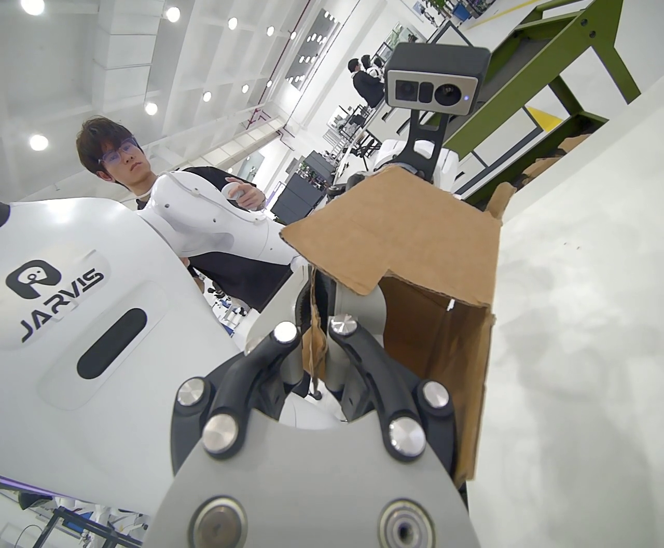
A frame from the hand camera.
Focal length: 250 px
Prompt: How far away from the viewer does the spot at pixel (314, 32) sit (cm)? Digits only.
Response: 504

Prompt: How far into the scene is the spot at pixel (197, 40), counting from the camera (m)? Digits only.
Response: 3.44

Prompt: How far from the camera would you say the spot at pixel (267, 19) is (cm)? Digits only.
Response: 440

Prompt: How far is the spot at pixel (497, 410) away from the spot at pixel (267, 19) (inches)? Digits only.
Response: 252

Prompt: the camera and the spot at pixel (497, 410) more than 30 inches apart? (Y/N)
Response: N

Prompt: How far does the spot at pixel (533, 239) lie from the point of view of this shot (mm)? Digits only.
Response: 427

